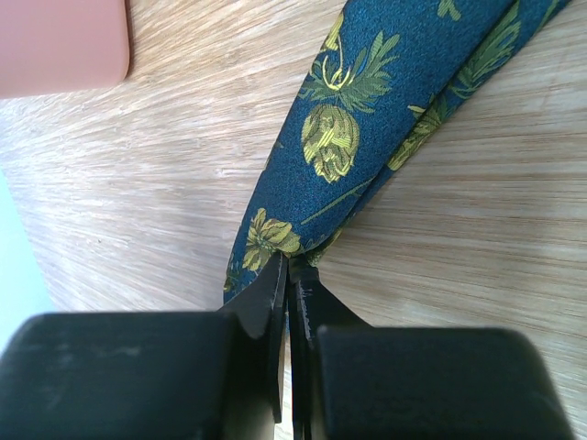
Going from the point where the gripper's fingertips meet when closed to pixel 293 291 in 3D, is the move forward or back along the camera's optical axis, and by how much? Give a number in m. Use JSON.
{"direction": "back", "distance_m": 0.042}

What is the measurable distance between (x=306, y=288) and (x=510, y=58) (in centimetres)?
8.1

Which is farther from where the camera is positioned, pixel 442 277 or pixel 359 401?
pixel 442 277

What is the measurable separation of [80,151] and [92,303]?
0.220 meters

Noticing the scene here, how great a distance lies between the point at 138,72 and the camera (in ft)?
0.692

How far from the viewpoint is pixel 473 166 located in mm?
104

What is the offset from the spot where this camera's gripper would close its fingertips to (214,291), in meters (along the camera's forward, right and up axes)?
(0.078, -0.048, -0.027)

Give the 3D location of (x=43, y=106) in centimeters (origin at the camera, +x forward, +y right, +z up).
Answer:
(34.6, -24.5, 11.0)

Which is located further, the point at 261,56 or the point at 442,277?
the point at 261,56

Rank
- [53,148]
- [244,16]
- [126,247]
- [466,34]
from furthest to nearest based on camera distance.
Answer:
[53,148]
[126,247]
[244,16]
[466,34]

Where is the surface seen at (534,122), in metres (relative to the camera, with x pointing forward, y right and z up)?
(0.091, 0.061, 0.025)

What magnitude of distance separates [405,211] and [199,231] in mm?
136

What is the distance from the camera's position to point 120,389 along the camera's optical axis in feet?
0.099

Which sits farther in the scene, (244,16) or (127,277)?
(127,277)

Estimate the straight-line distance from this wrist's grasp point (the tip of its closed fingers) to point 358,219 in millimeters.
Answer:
35

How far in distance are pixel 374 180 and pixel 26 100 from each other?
41.8 cm

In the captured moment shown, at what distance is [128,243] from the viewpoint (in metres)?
0.301

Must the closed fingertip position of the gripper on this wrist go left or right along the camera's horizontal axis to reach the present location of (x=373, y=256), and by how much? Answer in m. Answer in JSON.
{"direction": "right", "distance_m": 0.033}

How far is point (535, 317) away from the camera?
10.5 cm

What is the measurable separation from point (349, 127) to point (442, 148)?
0.095 ft

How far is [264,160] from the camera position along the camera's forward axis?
162 millimetres

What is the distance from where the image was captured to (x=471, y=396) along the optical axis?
1.20 inches

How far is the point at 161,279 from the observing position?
10.94 inches

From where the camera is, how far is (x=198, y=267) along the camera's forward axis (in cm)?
23.2

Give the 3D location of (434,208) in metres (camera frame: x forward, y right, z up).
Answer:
(0.116, 0.045, 0.004)

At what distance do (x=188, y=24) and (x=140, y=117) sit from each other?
7.9 cm

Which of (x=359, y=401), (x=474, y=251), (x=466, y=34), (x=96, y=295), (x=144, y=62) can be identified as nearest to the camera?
(x=359, y=401)
